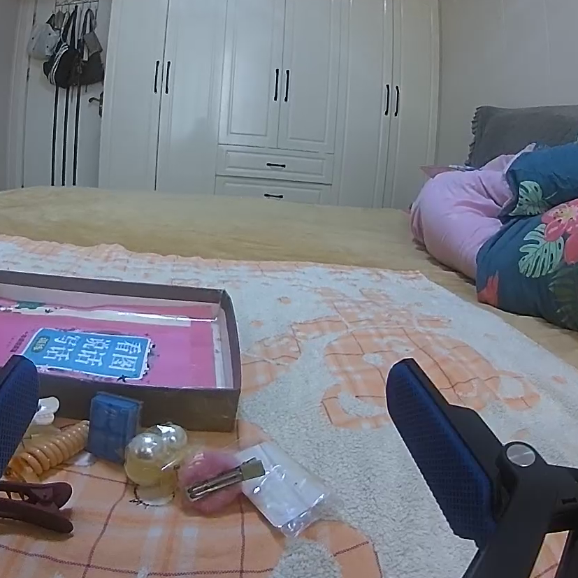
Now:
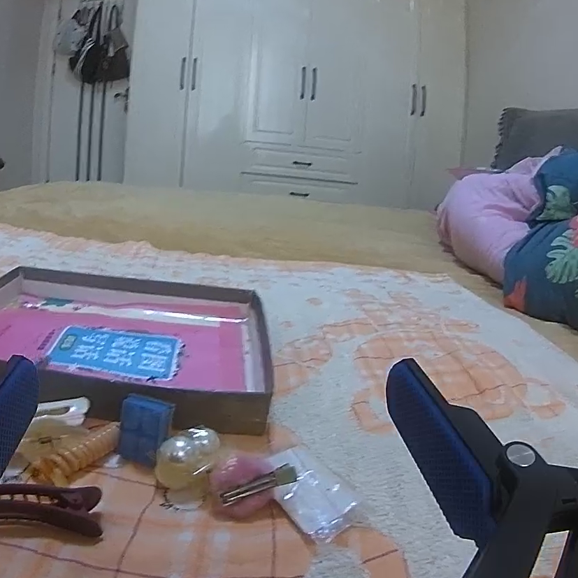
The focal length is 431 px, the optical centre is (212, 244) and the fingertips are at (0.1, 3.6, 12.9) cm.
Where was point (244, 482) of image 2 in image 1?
[211, 477]
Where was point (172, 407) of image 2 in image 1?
[140, 404]
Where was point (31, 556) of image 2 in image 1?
[3, 553]
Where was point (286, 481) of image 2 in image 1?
[254, 475]
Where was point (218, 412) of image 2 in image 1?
[186, 409]
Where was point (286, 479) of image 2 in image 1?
[253, 473]
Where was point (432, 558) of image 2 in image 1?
[403, 550]
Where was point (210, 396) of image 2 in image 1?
[178, 394]
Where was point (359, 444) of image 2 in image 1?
[329, 439]
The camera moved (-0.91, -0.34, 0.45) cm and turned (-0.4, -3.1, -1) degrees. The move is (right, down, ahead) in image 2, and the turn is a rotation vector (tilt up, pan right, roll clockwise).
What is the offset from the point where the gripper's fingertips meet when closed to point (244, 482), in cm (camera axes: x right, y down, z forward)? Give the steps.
Same point in image 1: (211, 477)
Lens distortion: too large to triangulate
Depth ≈ 21.5 cm
Right of the camera ≈ 1.8 cm
Down from the camera ≈ 13.4 cm
Offset = (right, down, depth) − fingertips = (1.8, 13.4, 21.5) − (0.1, 3.6, 12.9) = (1.7, 9.8, 8.6) cm
Between the fingers? no
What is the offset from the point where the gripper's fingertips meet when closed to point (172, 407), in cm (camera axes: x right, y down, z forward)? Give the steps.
Same point in image 1: (140, 404)
Lens distortion: too large to triangulate
Depth ≈ 27.0 cm
Right of the camera ≈ -2.6 cm
Down from the camera ≈ 10.8 cm
Offset = (right, down, depth) − fingertips = (-2.6, 10.8, 27.0) − (0.1, 3.6, 12.9) = (-2.7, 7.2, 14.1) cm
Between the fingers? no
